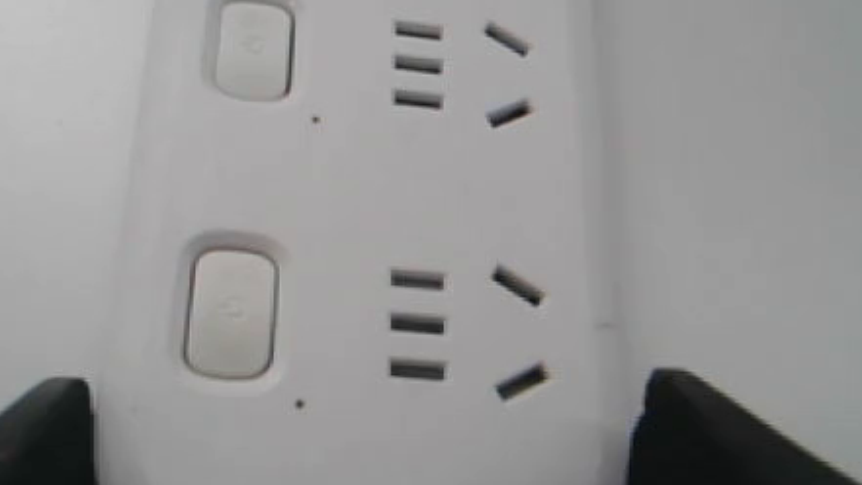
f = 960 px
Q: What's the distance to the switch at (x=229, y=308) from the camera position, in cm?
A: I'd estimate 11.7 centimeters.
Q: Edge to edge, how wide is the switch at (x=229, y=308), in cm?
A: About 1.0 centimeters across.
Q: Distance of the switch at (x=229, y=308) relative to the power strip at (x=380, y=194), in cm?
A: Straight line: 2.5 centimeters.
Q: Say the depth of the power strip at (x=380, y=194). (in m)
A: The camera is 0.126 meters from the power strip at (x=380, y=194).
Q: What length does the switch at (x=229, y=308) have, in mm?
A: My estimate is 16 millimeters.
